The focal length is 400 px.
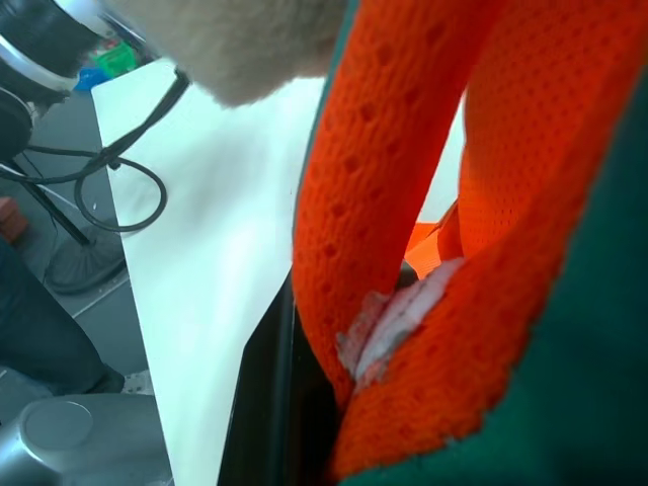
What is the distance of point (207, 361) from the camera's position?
0.248 meters

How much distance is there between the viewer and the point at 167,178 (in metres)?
0.390

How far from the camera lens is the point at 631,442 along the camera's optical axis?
51 millimetres

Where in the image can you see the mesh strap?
(395, 182)

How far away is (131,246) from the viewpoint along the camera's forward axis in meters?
0.339

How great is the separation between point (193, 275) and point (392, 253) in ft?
0.860

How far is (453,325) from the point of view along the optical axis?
61 mm

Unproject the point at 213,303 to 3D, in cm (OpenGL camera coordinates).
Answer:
(-7.3, -4.2, -27.7)

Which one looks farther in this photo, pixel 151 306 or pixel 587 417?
pixel 151 306

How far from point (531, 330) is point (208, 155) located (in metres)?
0.381

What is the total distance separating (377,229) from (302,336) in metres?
0.020

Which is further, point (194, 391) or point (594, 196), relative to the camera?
point (194, 391)

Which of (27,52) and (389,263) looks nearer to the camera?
(389,263)

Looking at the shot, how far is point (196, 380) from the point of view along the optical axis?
24.1cm

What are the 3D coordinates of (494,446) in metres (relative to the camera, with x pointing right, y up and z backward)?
(0.025, -0.028, -0.055)

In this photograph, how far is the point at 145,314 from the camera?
28.8 cm

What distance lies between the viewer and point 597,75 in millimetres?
61
